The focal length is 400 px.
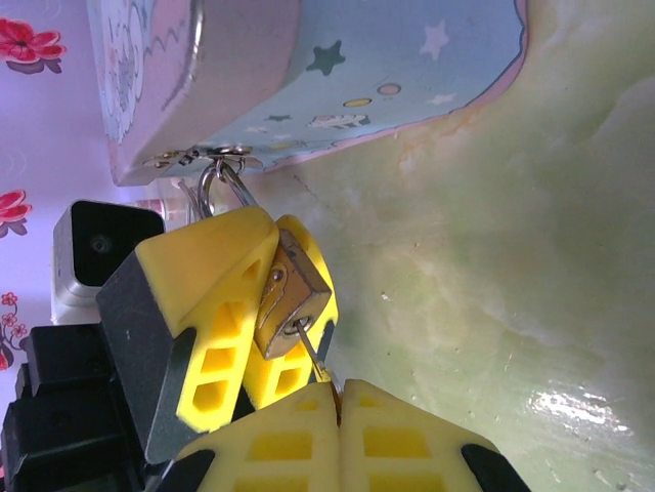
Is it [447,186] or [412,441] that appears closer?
[412,441]

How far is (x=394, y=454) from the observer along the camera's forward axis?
7.2 centimetres

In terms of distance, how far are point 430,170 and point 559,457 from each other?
8.2cm

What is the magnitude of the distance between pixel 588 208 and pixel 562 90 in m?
0.03

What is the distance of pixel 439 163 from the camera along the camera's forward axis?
116mm

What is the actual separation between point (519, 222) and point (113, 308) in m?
0.12

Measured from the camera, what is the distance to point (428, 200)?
0.397 feet

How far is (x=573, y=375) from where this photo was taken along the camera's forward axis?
0.09 metres

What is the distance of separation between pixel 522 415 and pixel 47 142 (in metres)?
0.79

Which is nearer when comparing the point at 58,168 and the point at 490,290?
the point at 490,290

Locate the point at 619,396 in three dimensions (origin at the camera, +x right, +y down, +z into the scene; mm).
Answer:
(61, 31, 82)

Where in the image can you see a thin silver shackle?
(218,182)

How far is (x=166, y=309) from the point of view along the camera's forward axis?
0.329 ft

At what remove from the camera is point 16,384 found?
0.447 ft

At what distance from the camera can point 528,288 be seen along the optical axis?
9.7cm

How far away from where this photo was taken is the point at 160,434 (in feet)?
0.34

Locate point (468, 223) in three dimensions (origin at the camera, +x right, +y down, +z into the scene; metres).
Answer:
(0.038, -0.006, 0.110)
